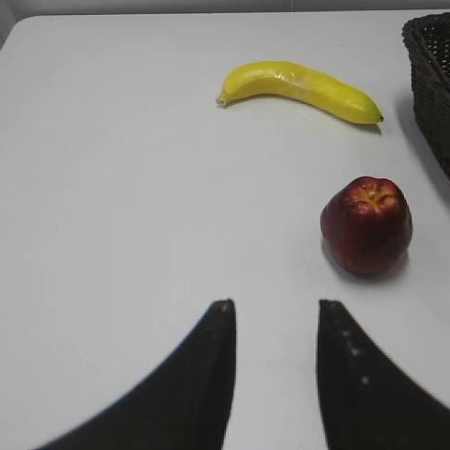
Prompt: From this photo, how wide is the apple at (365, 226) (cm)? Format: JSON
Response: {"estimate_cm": 7.3}

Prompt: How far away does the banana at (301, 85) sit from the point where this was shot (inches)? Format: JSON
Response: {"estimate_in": 20.0}

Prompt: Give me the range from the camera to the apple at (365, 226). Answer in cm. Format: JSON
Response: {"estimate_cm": 33.3}

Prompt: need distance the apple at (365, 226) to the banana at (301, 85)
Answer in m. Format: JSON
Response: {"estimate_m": 0.231}

